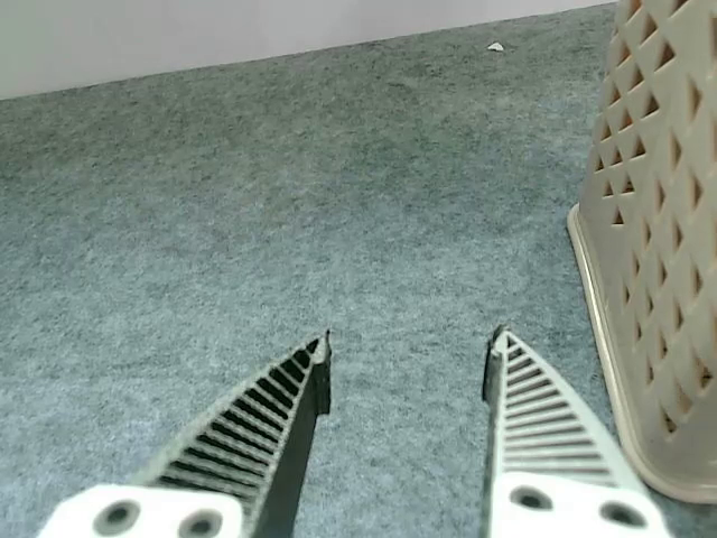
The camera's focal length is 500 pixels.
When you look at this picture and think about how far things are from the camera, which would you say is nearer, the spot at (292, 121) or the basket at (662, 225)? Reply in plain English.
Weighing the spot at (292, 121) against the basket at (662, 225) for camera distance, the nearer is the basket at (662, 225).
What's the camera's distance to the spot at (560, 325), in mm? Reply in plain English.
The range from the camera to the spot at (560, 325) is 215 mm.
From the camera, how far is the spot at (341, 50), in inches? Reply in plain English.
The depth of the spot at (341, 50) is 16.0 in.
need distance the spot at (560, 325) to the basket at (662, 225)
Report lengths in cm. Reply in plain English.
The segment joining the spot at (560, 325) and the basket at (662, 225) has a length of 7.7 cm.
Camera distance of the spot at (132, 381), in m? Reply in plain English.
The distance from the camera to the spot at (132, 381) is 0.233 m.
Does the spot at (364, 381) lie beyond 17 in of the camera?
Nope
